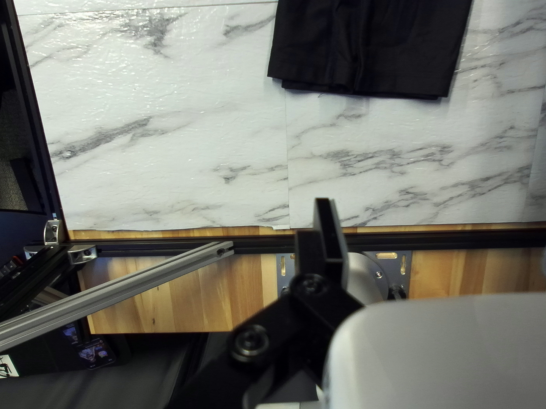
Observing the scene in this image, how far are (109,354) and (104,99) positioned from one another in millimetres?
736

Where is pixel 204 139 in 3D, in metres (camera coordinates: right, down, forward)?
(-0.085, -0.082, 0.504)

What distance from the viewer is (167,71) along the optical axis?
47.8 cm

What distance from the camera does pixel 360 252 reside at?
21.37 inches

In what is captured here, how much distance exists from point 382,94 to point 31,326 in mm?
453

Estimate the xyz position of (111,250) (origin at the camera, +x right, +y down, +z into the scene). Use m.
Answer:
(-0.221, 0.064, 0.549)

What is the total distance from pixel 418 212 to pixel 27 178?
1.407 metres

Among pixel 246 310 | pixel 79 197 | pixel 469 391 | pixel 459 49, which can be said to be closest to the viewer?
pixel 469 391

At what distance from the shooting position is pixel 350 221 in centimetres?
53.3

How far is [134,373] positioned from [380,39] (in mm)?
951

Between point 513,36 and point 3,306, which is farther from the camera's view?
point 513,36

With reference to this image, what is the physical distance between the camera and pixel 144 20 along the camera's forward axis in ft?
1.512

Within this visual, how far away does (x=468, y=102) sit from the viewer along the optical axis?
477 millimetres

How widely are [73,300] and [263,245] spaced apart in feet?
0.769

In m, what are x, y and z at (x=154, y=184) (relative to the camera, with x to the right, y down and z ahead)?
(-0.155, -0.027, 0.526)

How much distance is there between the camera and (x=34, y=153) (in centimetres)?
52.3

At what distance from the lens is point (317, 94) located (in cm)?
48.1

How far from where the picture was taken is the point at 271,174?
516 mm

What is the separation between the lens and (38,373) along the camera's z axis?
1.026 m

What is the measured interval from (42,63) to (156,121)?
0.147 metres

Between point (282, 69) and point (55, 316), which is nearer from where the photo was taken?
point (55, 316)

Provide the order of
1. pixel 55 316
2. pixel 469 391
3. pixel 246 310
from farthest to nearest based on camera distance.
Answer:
pixel 246 310, pixel 55 316, pixel 469 391
